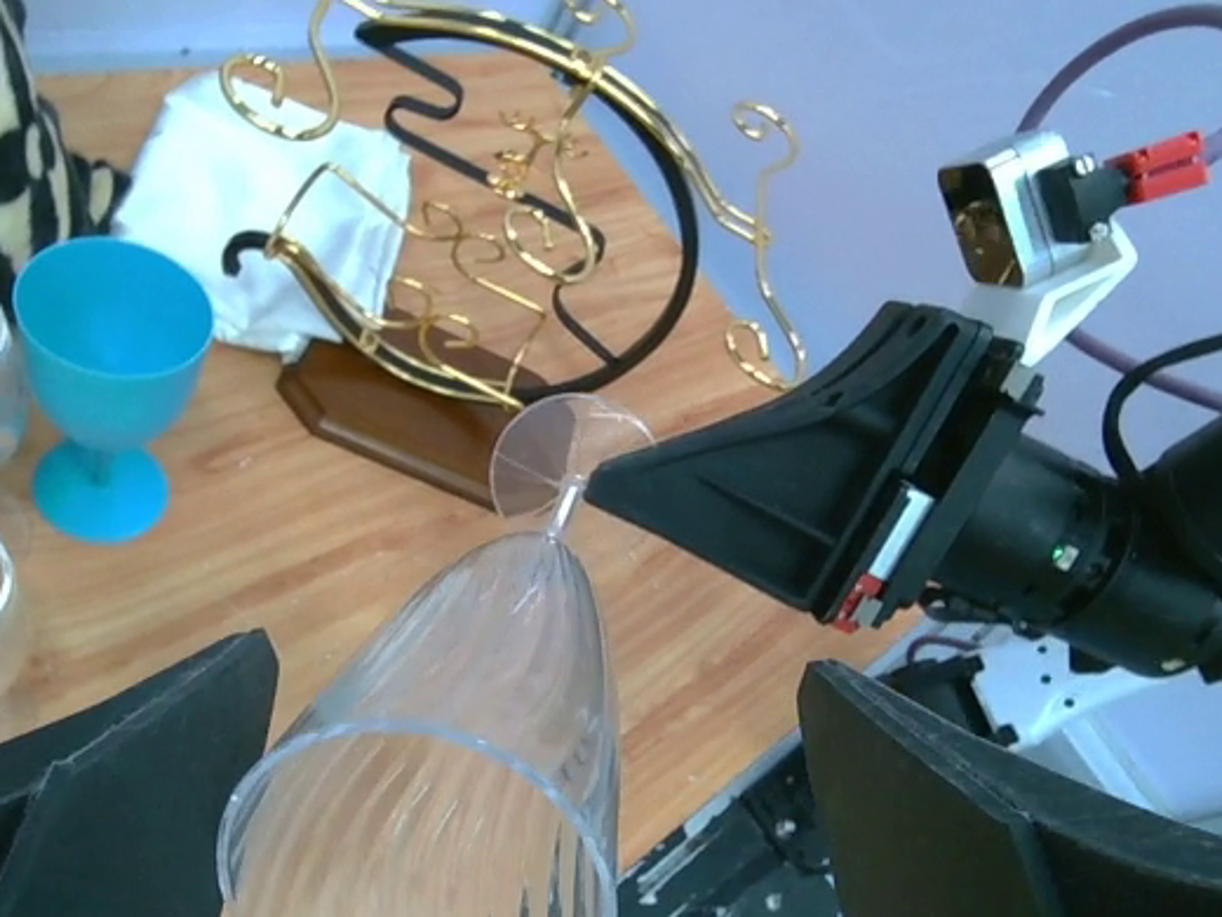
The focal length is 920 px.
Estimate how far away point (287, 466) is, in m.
0.610
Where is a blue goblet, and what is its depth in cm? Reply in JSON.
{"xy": [113, 320], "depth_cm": 46.4}
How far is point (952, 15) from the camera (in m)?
0.727
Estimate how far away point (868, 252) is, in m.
0.848
